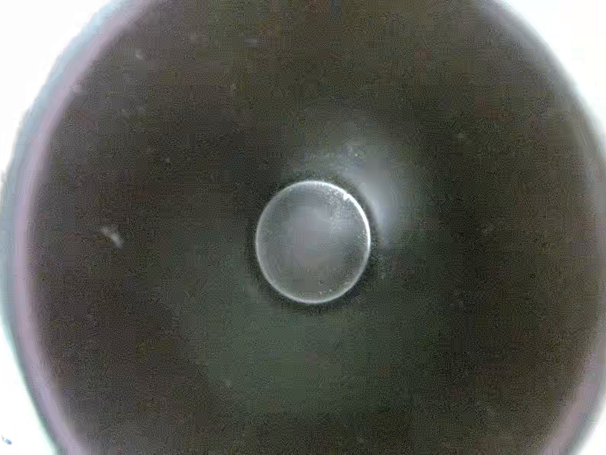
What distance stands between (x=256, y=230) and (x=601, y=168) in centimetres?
11.5

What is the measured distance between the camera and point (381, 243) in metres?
0.116

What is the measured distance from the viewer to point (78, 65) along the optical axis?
0.151 feet

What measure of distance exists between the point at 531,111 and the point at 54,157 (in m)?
0.090

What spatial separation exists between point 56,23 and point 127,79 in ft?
0.696

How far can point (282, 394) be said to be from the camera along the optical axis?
0.072 meters

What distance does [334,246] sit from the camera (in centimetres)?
13.1

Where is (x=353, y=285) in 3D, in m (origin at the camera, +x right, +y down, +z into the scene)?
(0.026, 0.027, 0.129)

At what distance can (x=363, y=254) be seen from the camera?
130mm

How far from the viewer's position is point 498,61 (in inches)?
1.90

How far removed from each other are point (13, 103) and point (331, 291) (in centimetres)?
24.5

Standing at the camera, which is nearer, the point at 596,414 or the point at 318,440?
the point at 596,414

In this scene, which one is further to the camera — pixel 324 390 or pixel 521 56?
pixel 324 390

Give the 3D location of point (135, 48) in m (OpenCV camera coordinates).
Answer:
(-0.031, -0.031, 0.049)

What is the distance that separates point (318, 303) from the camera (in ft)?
0.424

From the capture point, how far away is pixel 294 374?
81 millimetres
